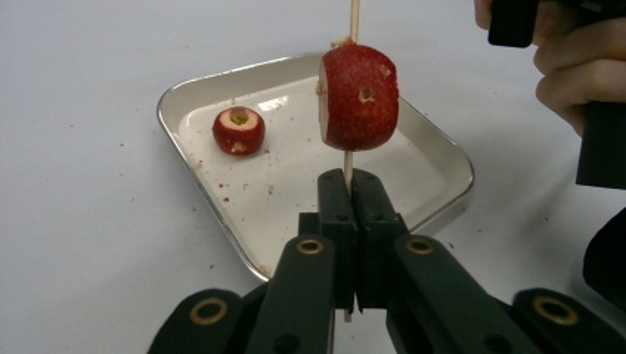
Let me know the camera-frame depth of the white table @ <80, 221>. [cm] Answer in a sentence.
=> The white table @ <80, 221> sits 14.8cm from the camera.
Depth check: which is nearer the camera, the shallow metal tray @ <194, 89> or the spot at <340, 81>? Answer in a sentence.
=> Checking the shallow metal tray @ <194, 89> against the spot at <340, 81>, the one with less depth is the spot at <340, 81>.
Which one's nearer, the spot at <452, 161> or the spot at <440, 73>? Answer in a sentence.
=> When the spot at <452, 161> and the spot at <440, 73> are compared by distance to the camera, the closer is the spot at <452, 161>.
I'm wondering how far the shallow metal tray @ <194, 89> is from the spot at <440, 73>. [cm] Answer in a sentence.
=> Measured point to point, the spot at <440, 73> and the shallow metal tray @ <194, 89> are 22.2cm apart.
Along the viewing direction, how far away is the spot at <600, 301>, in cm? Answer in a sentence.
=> From where the picture was taken, the spot at <600, 301> is about 17.1cm away.
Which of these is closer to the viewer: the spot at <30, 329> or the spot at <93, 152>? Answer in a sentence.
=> Out of the spot at <30, 329> and the spot at <93, 152>, closest to the camera is the spot at <30, 329>.
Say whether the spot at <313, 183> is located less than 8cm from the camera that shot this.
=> no
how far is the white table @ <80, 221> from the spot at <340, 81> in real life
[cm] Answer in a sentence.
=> The segment joining the spot at <340, 81> and the white table @ <80, 221> has a length of 14.1cm.
